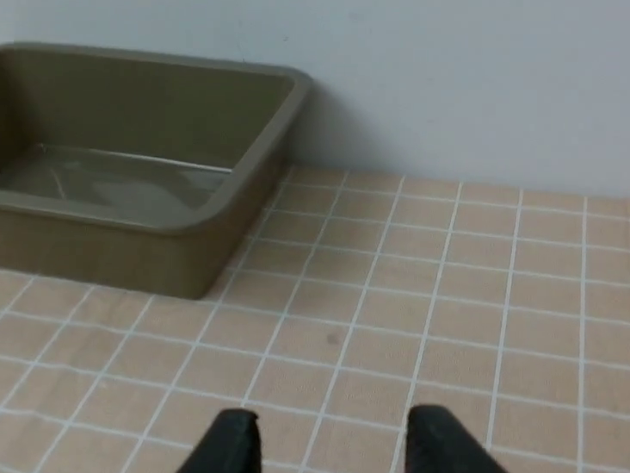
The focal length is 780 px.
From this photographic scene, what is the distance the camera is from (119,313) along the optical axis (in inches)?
21.21

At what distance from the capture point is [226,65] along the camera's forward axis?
2.082ft

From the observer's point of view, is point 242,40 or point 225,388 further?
point 242,40

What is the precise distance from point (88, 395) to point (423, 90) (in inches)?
13.22

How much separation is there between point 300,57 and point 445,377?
0.286 meters

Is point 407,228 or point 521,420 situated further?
point 407,228

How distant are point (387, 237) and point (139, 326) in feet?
0.645

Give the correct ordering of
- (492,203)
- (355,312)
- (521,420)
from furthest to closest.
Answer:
(492,203), (355,312), (521,420)

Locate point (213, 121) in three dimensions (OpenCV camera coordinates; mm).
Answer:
(-86, -97, 660)

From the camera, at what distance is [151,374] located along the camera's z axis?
1.611 ft

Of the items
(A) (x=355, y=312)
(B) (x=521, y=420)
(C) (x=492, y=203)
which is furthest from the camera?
(C) (x=492, y=203)

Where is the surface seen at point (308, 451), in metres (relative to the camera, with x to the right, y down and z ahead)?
(-0.004, 0.121, 0.437)

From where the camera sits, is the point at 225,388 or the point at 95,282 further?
the point at 95,282

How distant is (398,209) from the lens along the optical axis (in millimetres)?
624

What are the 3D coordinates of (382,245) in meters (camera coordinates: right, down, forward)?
(0.051, 0.007, 0.587)

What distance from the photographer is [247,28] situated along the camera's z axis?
2.033ft

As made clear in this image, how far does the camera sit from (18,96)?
0.694 metres

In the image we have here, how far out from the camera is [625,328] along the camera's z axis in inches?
19.82

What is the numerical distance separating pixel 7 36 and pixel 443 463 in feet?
2.259

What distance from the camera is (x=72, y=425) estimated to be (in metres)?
0.461

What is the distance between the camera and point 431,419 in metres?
0.109

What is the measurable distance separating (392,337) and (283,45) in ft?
0.837

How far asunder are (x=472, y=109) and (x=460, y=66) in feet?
0.123
